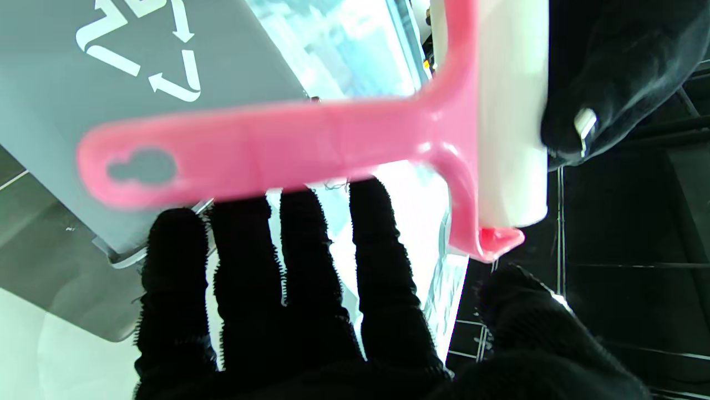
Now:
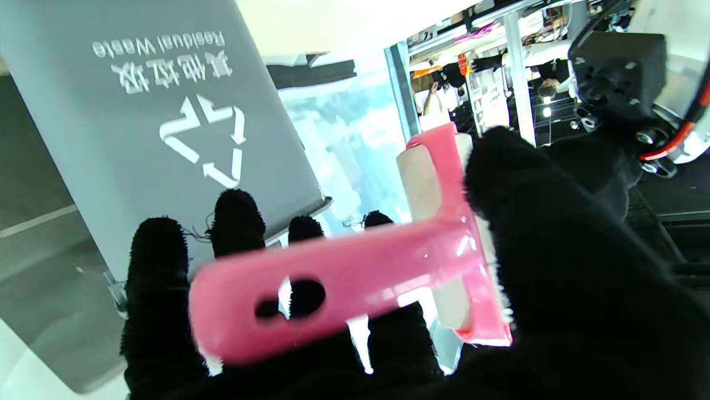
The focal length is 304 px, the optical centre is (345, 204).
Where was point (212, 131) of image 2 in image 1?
[146, 30]
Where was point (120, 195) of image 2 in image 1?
[55, 133]
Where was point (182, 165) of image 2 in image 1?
[122, 82]
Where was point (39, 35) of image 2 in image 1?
out of view
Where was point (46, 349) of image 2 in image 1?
[67, 310]
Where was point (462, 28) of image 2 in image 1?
out of view
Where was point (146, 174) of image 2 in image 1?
[79, 101]
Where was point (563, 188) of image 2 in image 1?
on the gripper
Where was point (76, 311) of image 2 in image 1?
[82, 269]
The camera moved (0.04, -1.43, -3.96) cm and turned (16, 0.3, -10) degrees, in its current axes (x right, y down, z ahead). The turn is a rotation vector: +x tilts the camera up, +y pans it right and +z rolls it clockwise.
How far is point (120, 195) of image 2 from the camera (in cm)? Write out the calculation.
Same point in image 1: (55, 133)
Lens distortion: small
Corrected for the turn = (55, 133) rotated by (-16, -0.3, 10) degrees = (74, 172)
Disparity in x = 74 - 120 = -46 px
Pixels from centre = 74 - 345 = -271 px
Depth = (focal length × move right - pixels from centre × move ahead) / disparity = (304 × 0.04 - (-271) × (-3.96)) / (-46) = (12.16 - 1073.16) / (-46) = -1061 / (-46) = 23.1 cm
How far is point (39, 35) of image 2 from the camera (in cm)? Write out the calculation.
Same point in image 1: out of view, so can't triangulate
Depth ≈ 20.2 cm
